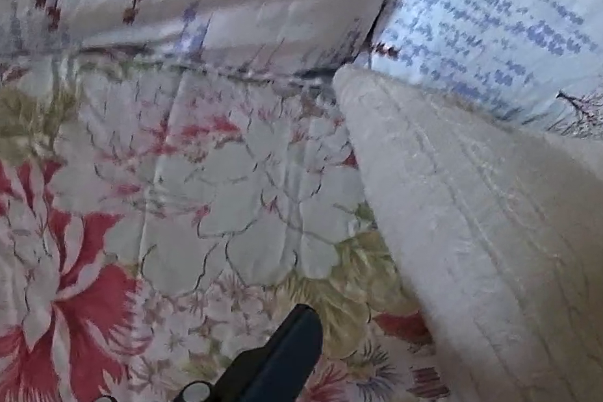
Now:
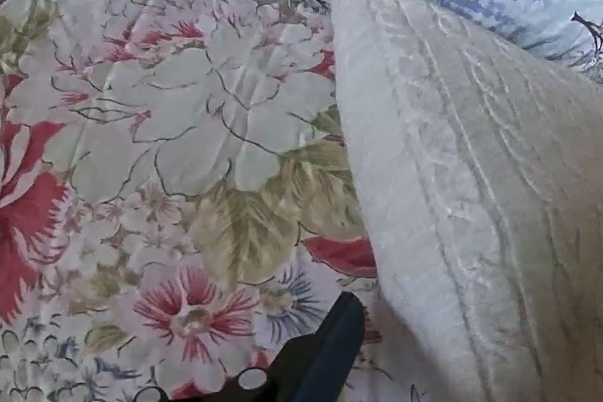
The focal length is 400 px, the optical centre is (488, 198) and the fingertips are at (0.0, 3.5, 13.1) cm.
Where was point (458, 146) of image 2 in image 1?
[472, 233]
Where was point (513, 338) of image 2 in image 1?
[546, 374]
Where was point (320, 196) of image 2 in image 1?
[377, 279]
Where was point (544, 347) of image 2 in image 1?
[574, 375]
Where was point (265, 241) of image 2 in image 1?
[342, 321]
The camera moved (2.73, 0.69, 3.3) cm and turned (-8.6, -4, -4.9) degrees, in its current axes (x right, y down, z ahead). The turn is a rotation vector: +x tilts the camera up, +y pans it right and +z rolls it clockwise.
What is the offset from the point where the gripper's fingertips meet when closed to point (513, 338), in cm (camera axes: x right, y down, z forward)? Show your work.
In image 1: (546, 374)
Lens distortion: too large to triangulate
Estimated depth ≈ 11.1 cm
Right of the camera ≈ 0.7 cm
Down from the camera ≈ 4.1 cm
Offset = (right, down, depth) − fingertips = (0.7, 4.1, 11.1) − (0.0, 3.5, 13.1) = (0.7, 0.6, -2.0) cm
If I closed now, would that point be between the fingertips? yes
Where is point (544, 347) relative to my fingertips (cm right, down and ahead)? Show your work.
In image 1: (574, 375)
Lens distortion: too large to triangulate
Estimated depth ≈ 11.7 cm
Right of the camera ≈ 1.7 cm
Down from the camera ≈ 4.6 cm
Offset = (right, down, depth) − fingertips = (1.7, 4.6, 11.7) − (0.0, 3.5, 13.1) = (1.7, 1.1, -1.4) cm
If I closed now, would that point be between the fingertips? yes
